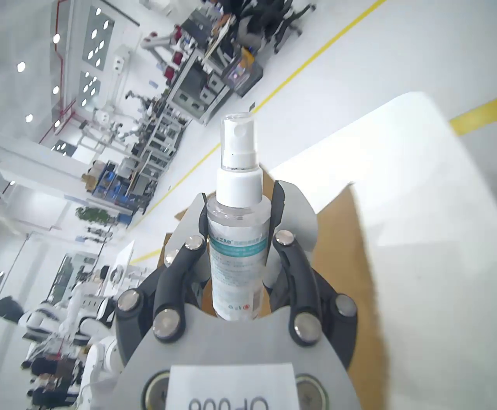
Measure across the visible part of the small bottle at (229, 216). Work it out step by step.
Actual size ~ 3.5 cm
Endpoints: (207, 216), (270, 216)
Size in pixels = 270 - 207 = 63 px
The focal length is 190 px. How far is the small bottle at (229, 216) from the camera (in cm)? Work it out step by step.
Distance from the camera = focal length * actual size / size in pixels = 190 * 3.5 / 63 = 10.6 cm
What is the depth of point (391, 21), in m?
1.22
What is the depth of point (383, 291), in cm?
30.0
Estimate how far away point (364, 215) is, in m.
0.37
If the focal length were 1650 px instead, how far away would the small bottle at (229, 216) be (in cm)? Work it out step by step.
Distance from the camera = focal length * actual size / size in pixels = 1650 * 3.5 / 63 = 91.7 cm
